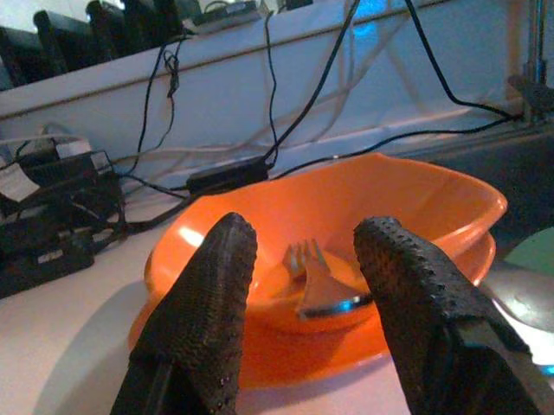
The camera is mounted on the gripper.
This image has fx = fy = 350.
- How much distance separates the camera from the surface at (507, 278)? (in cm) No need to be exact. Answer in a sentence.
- In this image, the depth of the surface at (507, 278) is roughly 21 centimetres.
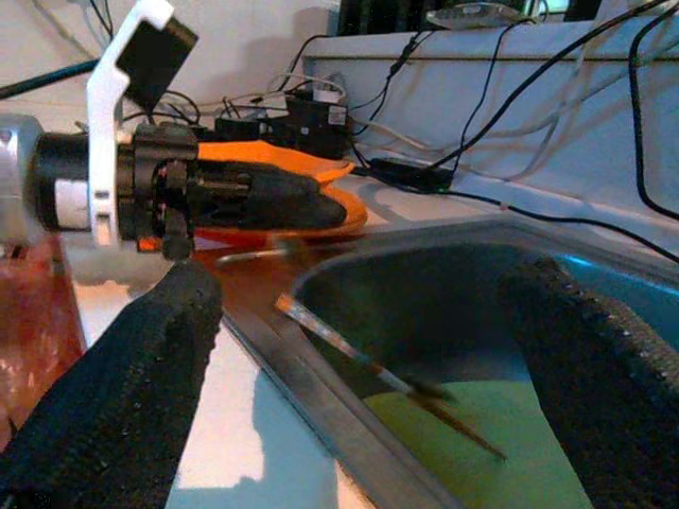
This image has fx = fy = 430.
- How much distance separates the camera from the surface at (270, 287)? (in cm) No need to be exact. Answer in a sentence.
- In this image, the depth of the surface at (270, 287) is roughly 27 centimetres.
